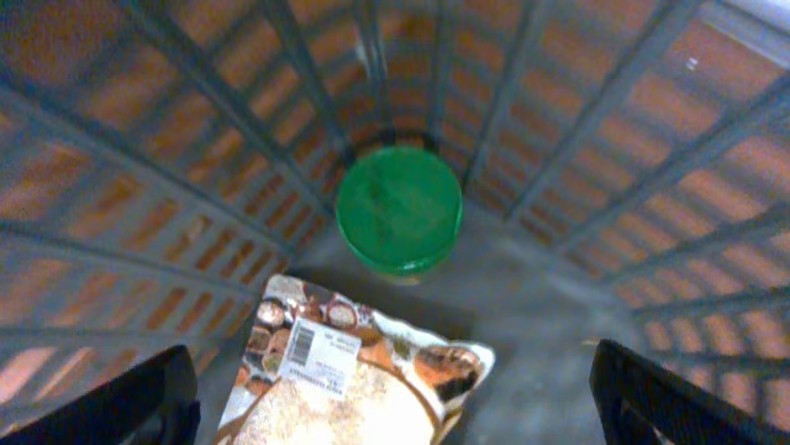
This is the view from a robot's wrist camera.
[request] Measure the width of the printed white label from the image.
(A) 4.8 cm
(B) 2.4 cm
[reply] A
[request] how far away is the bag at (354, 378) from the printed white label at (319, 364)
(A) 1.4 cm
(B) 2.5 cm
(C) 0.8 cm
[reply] B
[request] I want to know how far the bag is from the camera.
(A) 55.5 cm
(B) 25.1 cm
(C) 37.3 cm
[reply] B
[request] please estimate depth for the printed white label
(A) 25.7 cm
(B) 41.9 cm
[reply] A
